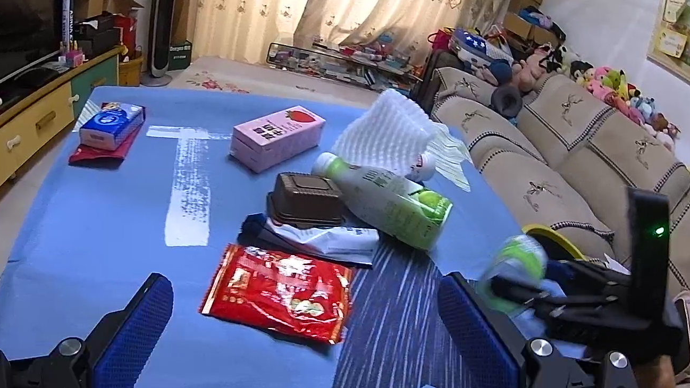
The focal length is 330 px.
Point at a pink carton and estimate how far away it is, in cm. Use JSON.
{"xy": [278, 136], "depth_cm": 36.4}
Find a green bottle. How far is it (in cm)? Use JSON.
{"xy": [389, 200], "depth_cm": 30.4}
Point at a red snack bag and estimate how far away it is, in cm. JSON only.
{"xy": [283, 296], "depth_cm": 23.4}
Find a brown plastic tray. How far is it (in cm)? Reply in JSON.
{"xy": [307, 200], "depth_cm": 28.7}
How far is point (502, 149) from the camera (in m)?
1.410
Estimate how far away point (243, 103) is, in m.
0.465
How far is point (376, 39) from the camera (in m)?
2.618
